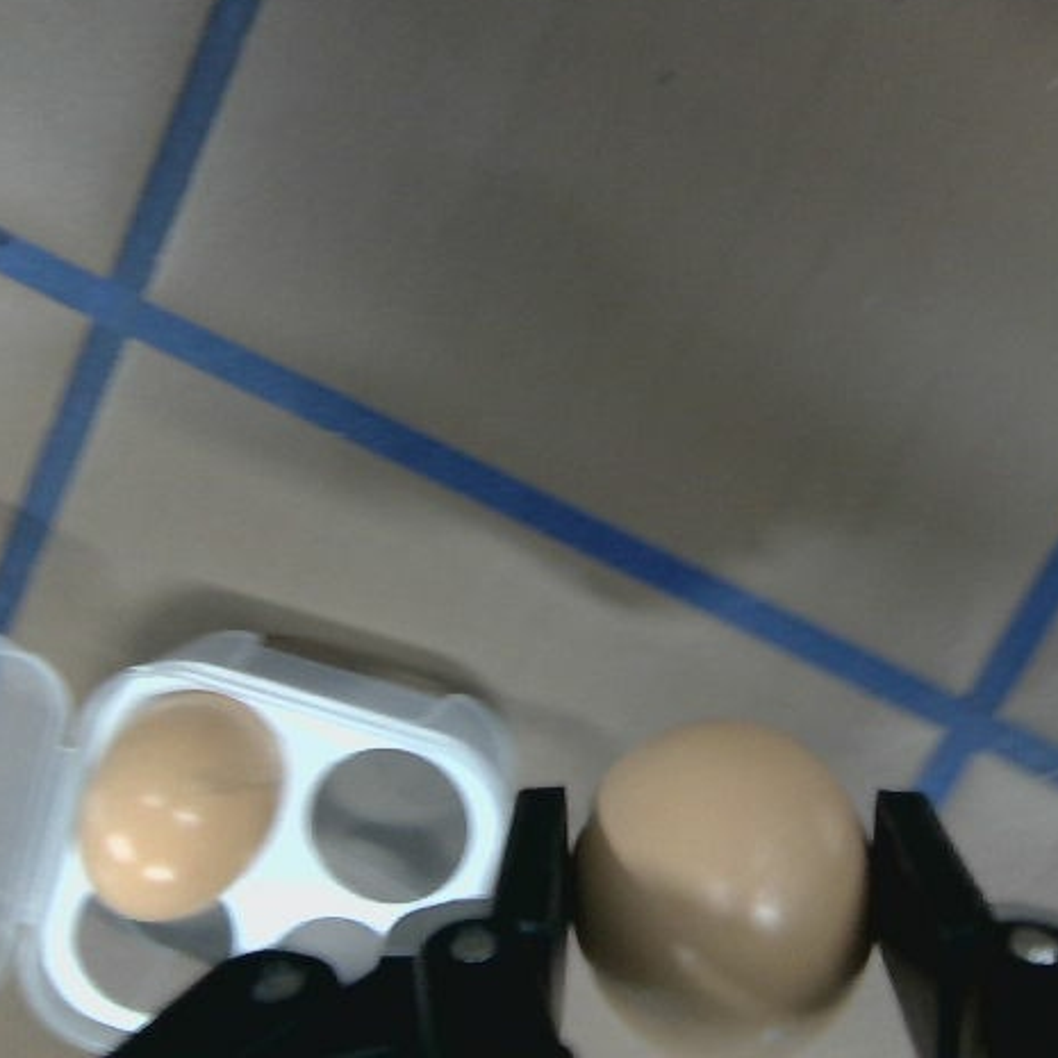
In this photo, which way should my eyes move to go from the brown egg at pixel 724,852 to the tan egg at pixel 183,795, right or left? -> left
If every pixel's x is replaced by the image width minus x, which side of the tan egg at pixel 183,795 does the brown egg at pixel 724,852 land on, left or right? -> left
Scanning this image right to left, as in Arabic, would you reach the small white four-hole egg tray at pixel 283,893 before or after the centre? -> after
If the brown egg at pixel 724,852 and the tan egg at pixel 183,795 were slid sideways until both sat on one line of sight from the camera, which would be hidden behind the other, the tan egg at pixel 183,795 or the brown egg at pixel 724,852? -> the tan egg
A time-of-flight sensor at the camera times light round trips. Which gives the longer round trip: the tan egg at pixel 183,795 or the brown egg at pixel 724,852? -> the tan egg
